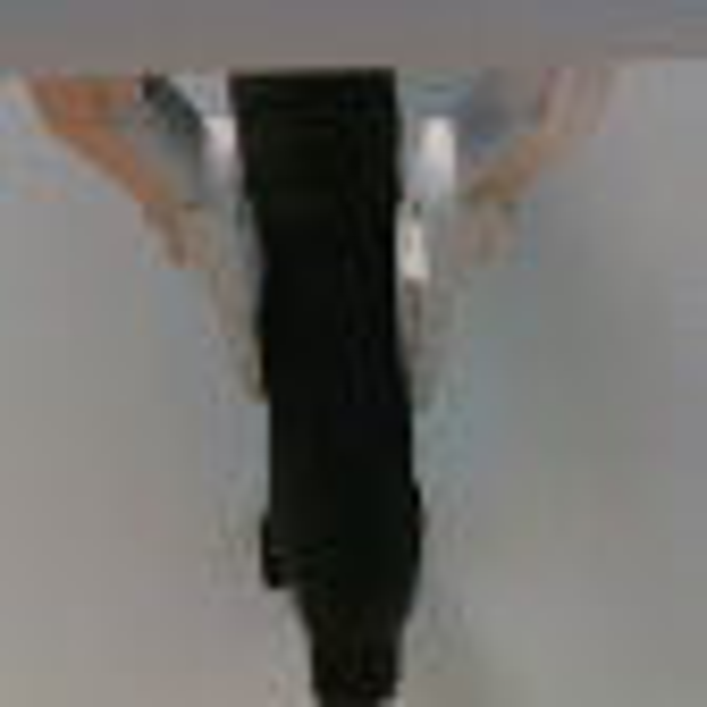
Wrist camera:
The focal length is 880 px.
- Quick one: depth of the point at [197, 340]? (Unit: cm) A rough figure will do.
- Close to 31 centimeters.
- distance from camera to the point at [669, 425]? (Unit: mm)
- It's 328 millimeters away.
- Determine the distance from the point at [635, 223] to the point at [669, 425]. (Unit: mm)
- That's roughly 75 millimeters.
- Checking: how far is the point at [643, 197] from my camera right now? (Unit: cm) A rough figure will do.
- 32 centimeters.
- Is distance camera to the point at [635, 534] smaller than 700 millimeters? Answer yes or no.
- Yes
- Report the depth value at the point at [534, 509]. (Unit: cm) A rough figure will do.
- The camera is 33 centimeters from the point at [534, 509].
